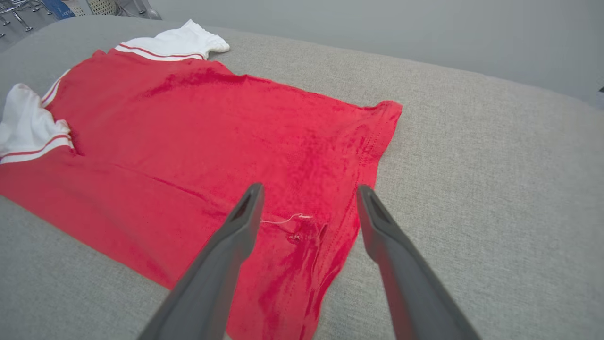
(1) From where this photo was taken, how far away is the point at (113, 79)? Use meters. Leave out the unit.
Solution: 0.312
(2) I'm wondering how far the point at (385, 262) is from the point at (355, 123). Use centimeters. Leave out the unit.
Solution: 17.6
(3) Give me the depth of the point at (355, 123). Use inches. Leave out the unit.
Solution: 9.1
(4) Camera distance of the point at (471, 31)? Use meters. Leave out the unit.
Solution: 0.421
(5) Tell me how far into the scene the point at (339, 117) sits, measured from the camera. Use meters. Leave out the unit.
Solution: 0.251
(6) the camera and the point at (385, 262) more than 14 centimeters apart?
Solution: No.
